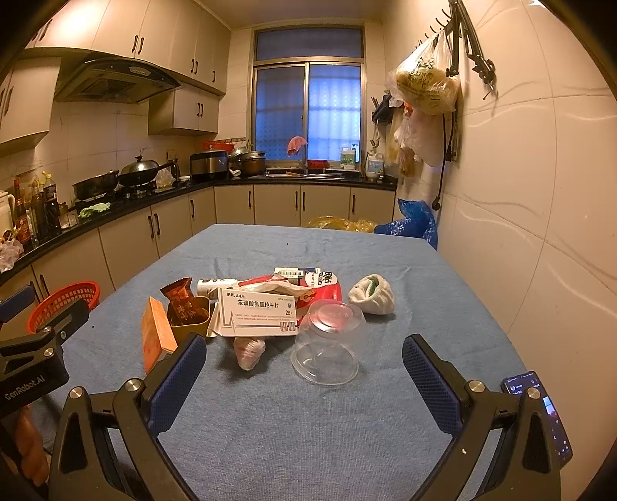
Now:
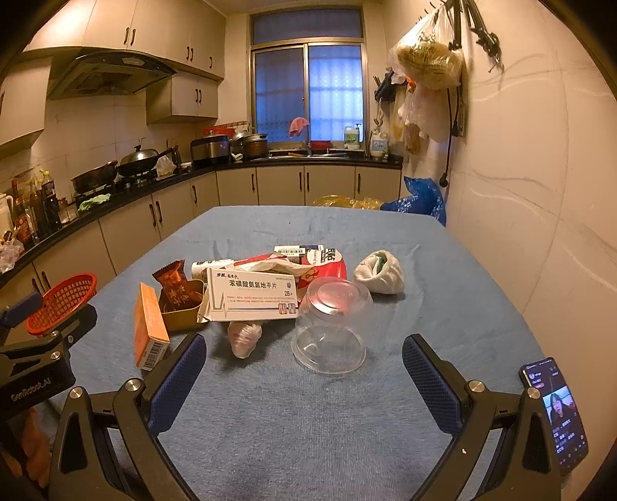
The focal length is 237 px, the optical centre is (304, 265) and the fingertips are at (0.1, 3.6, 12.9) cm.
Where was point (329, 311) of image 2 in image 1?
[327, 330]
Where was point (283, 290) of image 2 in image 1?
[284, 310]
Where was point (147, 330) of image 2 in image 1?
[159, 342]
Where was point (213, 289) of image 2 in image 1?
[223, 307]
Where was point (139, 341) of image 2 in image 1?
[148, 351]
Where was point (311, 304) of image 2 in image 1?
[311, 323]
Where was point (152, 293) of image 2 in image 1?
[160, 307]
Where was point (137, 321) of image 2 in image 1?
[146, 333]
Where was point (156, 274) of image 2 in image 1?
[164, 289]
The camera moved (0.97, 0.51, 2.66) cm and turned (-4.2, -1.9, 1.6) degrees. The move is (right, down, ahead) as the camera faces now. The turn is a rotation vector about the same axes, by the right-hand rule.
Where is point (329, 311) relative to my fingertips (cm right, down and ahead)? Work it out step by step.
In image 1: (327, 330)
Lens distortion: small
Without the rotation = (327, 330) rotated by (4.2, 1.9, -1.6) degrees = (336, 311)
Parallax in x = 336 − 329 = 7 px, too small to triangulate
Depth by eye ≈ 18.0 cm
Right of the camera = (x − centre x) × depth / focal length = (329 − 304) × 18.0 / 237 = 1.9 cm
Down from the camera = (y − centre y) × depth / focal length = (311 − 265) × 18.0 / 237 = 3.5 cm
From the fingertips = (right, down, depth) − fingertips = (1.9, 3.5, 18.0) − (0.1, 3.6, 12.9) = (1.8, -0.1, 5.1) cm
If I closed now, would that point be between the fingertips? no
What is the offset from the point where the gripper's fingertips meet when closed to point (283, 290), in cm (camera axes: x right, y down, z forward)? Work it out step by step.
In image 1: (284, 310)
Lens distortion: small
Without the rotation = (284, 310) rotated by (4.2, 1.9, -1.6) degrees = (293, 293)
Parallax in x = 293 − 283 = 10 px
Pixels from centre = 293 − 304 = -11 px
Depth = (focal length × move right − pixels from centre × move ahead) / parallax = (237 × 0.97 − (-11) × 2.66) / 10 = (229.89 − (-29.26)) / 10 = 259.15 / 10 = 25.9 cm
Right of the camera = (x − centre x) × depth / focal length = (283 − 304) × 25.9 / 237 = -2.3 cm
Down from the camera = (y − centre y) × depth / focal length = (290 − 265) × 25.9 / 237 = 2.7 cm
From the fingertips = (right, down, depth) − fingertips = (-2.3, 2.7, 25.9) − (0.1, 3.6, 12.9) = (-2.4, -0.9, 13.0) cm
If I closed now, would that point be between the fingertips? no
